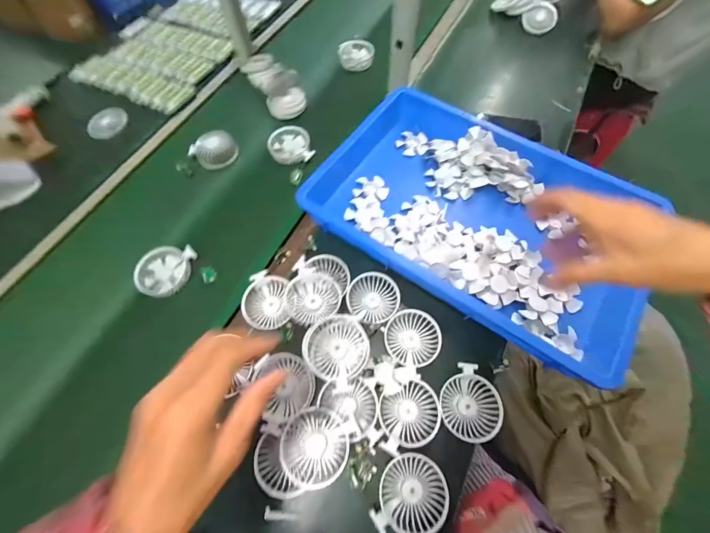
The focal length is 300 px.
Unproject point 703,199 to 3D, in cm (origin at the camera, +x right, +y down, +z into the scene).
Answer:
(215.1, -41.2, 185.4)

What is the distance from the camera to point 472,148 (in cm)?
58.1

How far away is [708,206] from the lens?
72.53 inches

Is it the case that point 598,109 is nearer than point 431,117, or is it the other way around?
point 431,117

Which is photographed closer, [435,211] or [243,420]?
[243,420]

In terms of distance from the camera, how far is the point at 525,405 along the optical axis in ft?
2.831

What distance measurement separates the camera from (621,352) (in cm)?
42.0

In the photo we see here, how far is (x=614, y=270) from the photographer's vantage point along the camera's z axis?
0.240m

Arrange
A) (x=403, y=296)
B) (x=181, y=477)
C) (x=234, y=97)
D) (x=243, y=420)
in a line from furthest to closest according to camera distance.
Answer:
1. (x=234, y=97)
2. (x=403, y=296)
3. (x=243, y=420)
4. (x=181, y=477)

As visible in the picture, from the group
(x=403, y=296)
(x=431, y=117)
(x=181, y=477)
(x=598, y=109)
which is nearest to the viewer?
(x=181, y=477)

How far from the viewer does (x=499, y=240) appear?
1.808 ft

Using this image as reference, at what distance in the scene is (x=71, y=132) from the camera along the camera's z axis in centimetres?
66.4

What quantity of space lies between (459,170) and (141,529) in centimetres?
64.8

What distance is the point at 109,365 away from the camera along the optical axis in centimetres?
51.9

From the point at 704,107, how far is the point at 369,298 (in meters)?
2.451

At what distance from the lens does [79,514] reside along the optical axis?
16.0 centimetres

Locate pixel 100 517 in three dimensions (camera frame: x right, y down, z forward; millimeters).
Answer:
(-138, 136, 163)

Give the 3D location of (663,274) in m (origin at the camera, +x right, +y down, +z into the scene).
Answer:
(0.224, 0.006, 0.218)

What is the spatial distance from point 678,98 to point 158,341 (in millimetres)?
2821

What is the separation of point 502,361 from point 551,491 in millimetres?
670

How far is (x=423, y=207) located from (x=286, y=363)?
0.385m

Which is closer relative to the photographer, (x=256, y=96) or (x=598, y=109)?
(x=256, y=96)

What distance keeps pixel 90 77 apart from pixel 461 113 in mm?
867
